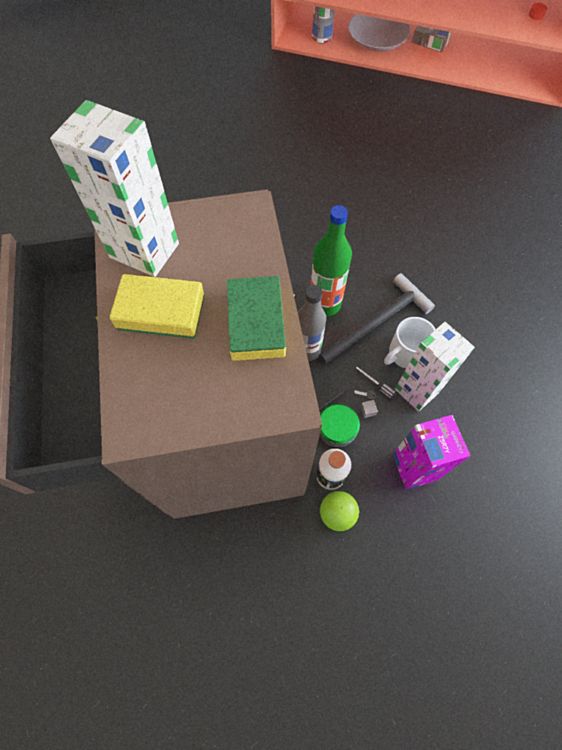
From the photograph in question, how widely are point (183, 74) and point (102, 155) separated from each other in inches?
47.47

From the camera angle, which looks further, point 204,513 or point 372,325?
point 372,325

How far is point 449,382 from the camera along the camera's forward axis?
3.573ft

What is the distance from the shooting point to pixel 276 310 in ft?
2.052

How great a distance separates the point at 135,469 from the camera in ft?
2.019

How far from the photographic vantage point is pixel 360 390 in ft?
3.545

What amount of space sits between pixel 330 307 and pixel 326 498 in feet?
1.393

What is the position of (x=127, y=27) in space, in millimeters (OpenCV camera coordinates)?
(-485, -1098, 1581)

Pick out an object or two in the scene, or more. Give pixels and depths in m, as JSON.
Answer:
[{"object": "bottle", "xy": [312, 321], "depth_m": 0.966}, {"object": "can", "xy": [339, 425], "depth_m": 1.011}]

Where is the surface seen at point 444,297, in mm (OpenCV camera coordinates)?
(385, -182, 1177)

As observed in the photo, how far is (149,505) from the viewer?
98.0 centimetres

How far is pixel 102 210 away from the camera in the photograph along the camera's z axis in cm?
59.0

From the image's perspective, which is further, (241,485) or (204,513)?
(204,513)

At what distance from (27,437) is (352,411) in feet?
1.985

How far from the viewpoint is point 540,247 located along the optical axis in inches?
48.74

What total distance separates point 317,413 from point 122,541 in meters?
0.563

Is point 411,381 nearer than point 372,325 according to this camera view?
Yes

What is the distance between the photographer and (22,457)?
0.628m
